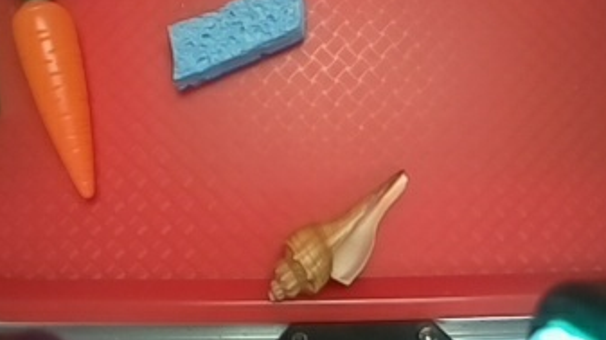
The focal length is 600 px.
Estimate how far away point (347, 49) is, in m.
0.299
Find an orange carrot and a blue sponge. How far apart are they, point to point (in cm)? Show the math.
Orange carrot: at (58, 90), depth: about 27.5 cm
Blue sponge: at (234, 33), depth: about 28.4 cm
Offset in the image plane: about 8.6 cm
Depth offset = 28.4 - 27.5 = 0.9 cm
Total distance = sqrt(offset in the image plane^2 + depth offset^2) = sqrt(8.6^2 + 0.9^2) = 8.6 cm
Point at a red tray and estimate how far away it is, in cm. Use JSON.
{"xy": [545, 44], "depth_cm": 30.1}
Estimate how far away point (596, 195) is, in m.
0.296
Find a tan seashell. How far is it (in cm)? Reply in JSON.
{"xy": [335, 243], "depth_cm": 27.3}
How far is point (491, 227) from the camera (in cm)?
29.3
